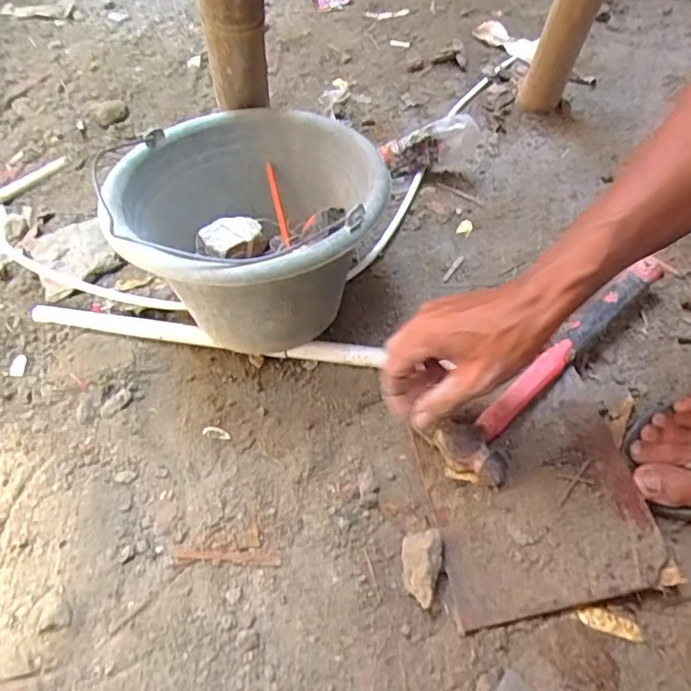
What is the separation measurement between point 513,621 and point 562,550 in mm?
67

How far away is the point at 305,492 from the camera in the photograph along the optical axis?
527 mm

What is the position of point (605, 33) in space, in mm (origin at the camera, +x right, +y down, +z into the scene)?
(437, -524, 928)

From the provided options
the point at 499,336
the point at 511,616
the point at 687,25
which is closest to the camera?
the point at 499,336

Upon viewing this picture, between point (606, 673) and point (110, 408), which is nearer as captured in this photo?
point (606, 673)

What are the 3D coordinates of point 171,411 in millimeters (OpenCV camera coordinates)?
(-177, 66, 586)

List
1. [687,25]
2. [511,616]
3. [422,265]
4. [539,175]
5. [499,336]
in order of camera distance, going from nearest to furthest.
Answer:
1. [499,336]
2. [511,616]
3. [422,265]
4. [539,175]
5. [687,25]

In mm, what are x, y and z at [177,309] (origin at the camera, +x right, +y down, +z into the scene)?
(-189, -41, 643)

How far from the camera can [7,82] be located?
0.908m

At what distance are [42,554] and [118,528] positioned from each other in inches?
2.51

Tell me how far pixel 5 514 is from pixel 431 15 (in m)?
0.981

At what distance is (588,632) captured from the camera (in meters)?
0.436

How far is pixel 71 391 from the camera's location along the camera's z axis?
59.5cm

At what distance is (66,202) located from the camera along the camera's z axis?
0.765 meters

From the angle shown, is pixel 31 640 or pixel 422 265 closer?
pixel 31 640

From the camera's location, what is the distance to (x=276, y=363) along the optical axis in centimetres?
61.1

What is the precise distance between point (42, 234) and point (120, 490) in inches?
15.31

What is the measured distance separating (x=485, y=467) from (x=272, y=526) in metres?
0.192

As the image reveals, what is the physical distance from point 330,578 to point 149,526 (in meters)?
0.173

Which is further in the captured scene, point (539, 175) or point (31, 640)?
point (539, 175)

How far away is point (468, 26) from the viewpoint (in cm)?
94.7

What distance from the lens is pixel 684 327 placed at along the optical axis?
588mm

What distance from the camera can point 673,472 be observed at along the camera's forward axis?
1.567 feet
